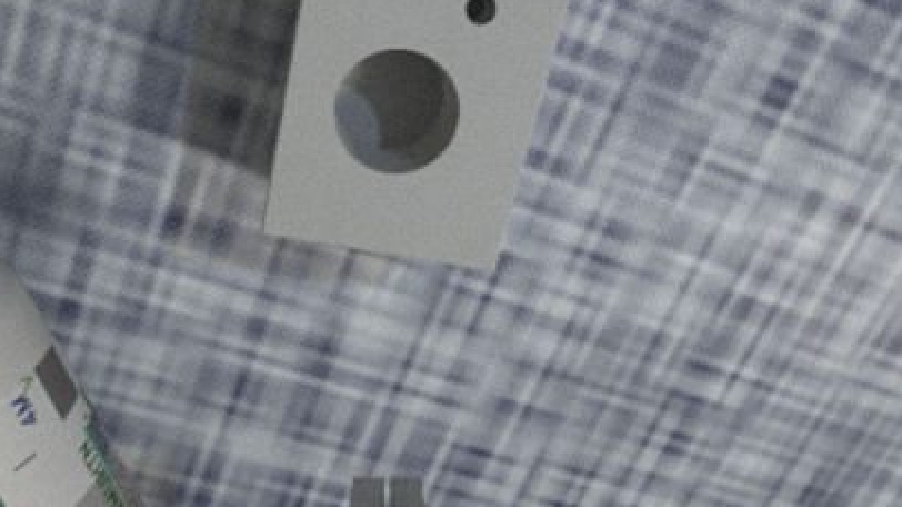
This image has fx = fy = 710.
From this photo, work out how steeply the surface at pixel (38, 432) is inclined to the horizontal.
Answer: Roughly 65°
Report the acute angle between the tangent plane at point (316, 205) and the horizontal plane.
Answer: Roughly 0°
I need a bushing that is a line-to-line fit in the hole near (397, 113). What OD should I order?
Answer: Roughly 2.8 centimeters
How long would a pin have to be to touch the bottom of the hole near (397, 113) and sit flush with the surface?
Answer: Roughly 2.2 centimeters
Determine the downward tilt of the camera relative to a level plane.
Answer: Roughly 65°
